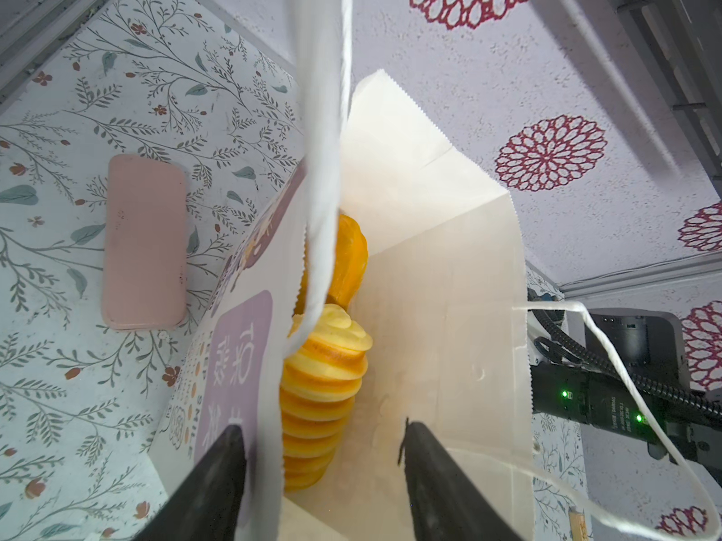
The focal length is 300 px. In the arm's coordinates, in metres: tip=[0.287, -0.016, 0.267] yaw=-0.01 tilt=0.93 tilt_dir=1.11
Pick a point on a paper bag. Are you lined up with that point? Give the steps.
Paper bag: at (449, 226)
Spot straight below the gripper: (192, 402)
Gap right in the picture ≈ 0.134 m
Gap up in the picture ≈ 0.122 m
Picture right, in the arm's axes = (cos(yaw), sin(yaw)) = (cos(-0.01), sin(-0.01)) = (1.000, -0.010)
Picture up, in the arm's axes = (-sin(yaw), cos(yaw)) = (0.010, 1.000)
Move = gap right × picture right + gap up × picture up = 0.134 × (1.000, -0.010) + 0.122 × (0.010, 1.000) = (0.135, 0.121) m
Target = tip + move = (0.287, -0.016) + (0.135, 0.121) = (0.422, 0.105) m
Length of the move = √(0.135² + 0.121²) = 0.181 m
Lined up (within 0.02 m)? 0.181 ≥ 0.02, so no
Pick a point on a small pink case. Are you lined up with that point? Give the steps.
Small pink case: at (145, 231)
Spot straight below the gripper: (192, 402)
Gap right in the picture ≈ -0.068 m
Gap up in the picture ≈ 0.148 m
Picture right, in the arm's axes = (cos(yaw), sin(yaw)) = (cos(-0.01), sin(-0.01)) = (1.000, -0.010)
Picture up, in the arm's axes = (-sin(yaw), cos(yaw)) = (0.010, 1.000)
Move = gap right × picture right + gap up × picture up = -0.068 × (1.000, -0.010) + 0.148 × (0.010, 1.000) = (-0.067, 0.149) m
Target = tip + move = (0.287, -0.016) + (-0.067, 0.149) = (0.220, 0.133) m
Length of the move = √((-0.067)² + 0.149²) = 0.163 m
Lined up (within 0.02 m)? 0.163 ≥ 0.02, so no
